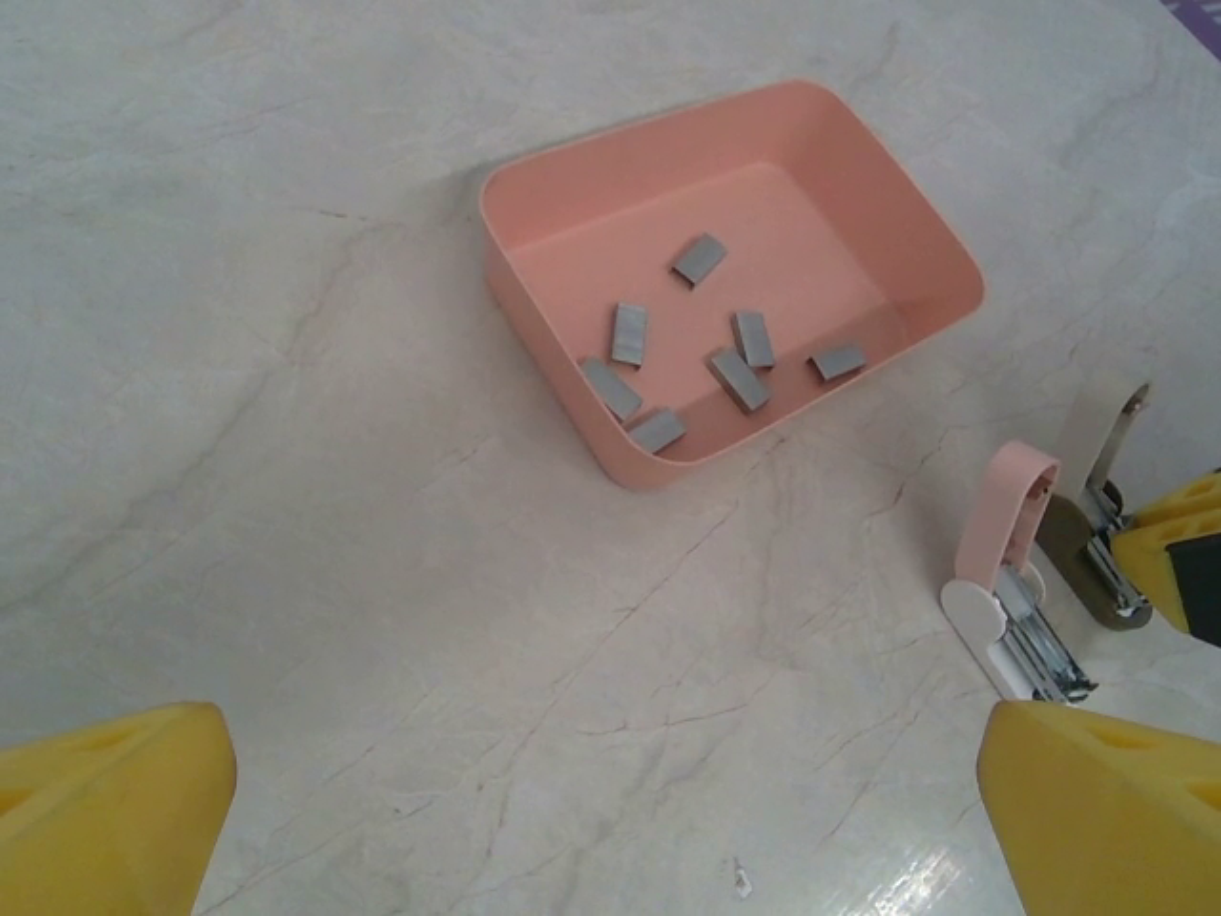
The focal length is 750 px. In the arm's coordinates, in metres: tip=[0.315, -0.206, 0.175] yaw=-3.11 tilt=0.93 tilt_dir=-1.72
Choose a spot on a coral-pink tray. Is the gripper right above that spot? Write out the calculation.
Coral-pink tray: pixel (802, 220)
Going straight down, the gripper lands at: (481, 789)
Error right in the picture ≈ 0.134 m
Error up in the picture ≈ 0.246 m
Picture right, in the arm's axes = (cos(yaw), sin(yaw)) = (cos(-3.11), sin(-3.11)) = (-1.000, -0.032)
Picture up, in the arm's axes = (-sin(yaw), cos(yaw)) = (0.032, -1.000)
Move = error right × picture right + error up × picture up = 0.134 × (-1.000, -0.032) + 0.246 × (0.032, -1.000) = (-0.126, -0.250) m
New position = tip + move = (0.315, -0.206) + (-0.126, -0.250) = (0.189, -0.456) m
Length of the move = √((-0.126)² + (-0.250)²) = 0.280 m
Lined up (within 0.02 m)? 0.280 ≥ 0.02, so no
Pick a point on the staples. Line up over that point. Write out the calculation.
Staples: pixel (752, 338)
Going straight down, the gripper lands at: (481, 789)
Error right in the picture ≈ 0.099 m
Error up in the picture ≈ 0.172 m
Picture right, in the arm's axes = (cos(yaw), sin(yaw)) = (cos(-3.11), sin(-3.11)) = (-1.000, -0.032)
Picture up, in the arm's axes = (-sin(yaw), cos(yaw)) = (0.032, -1.000)
Move = error right × picture right + error up × picture up = 0.099 × (-1.000, -0.032) + 0.172 × (0.032, -1.000) = (-0.093, -0.175) m
New position = tip + move = (0.315, -0.206) + (-0.093, -0.175) = (0.222, -0.381) m
Length of the move = √((-0.093)² + (-0.175)²) = 0.198 m
Lined up before the move (within 0.02 m)? 0.198 ≥ 0.02, so no
